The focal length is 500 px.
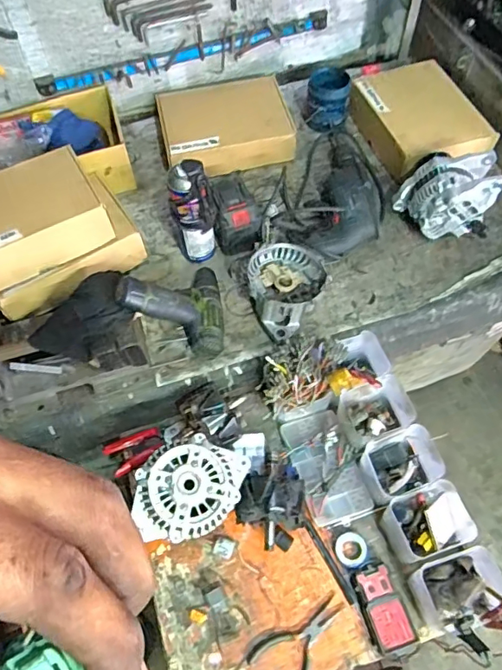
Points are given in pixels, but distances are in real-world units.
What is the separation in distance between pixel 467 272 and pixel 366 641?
65.7cm

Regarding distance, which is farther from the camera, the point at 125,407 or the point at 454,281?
the point at 454,281

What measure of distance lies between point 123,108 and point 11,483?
3.976 feet

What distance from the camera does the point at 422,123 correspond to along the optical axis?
3.507ft

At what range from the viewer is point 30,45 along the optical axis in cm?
100.0

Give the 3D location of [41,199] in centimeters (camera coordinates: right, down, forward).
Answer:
(-35.1, -22.8, 84.7)

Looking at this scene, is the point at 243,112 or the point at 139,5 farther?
the point at 243,112

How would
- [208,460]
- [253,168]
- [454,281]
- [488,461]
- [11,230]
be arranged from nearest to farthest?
[208,460] → [11,230] → [454,281] → [253,168] → [488,461]

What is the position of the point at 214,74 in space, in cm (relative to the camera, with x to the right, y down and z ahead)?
(-8.6, -60.8, 117.3)

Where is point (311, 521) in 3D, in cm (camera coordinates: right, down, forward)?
(9.5, 29.5, 79.7)

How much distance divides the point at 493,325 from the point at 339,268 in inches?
14.33

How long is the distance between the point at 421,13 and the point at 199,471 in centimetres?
110.0

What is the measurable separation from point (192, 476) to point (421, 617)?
38.2cm

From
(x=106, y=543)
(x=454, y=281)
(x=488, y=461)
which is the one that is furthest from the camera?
(x=488, y=461)

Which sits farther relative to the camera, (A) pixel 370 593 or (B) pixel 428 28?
(B) pixel 428 28

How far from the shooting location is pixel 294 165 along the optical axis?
1115mm

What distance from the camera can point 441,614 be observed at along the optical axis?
72.3cm

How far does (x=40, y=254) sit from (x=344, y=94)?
737 mm

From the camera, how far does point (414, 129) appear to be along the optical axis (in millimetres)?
1054

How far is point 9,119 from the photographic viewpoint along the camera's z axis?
1.059 meters

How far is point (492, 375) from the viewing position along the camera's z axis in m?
1.467

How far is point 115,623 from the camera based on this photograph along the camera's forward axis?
13.9 centimetres

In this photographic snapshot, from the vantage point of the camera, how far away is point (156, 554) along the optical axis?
0.785 metres
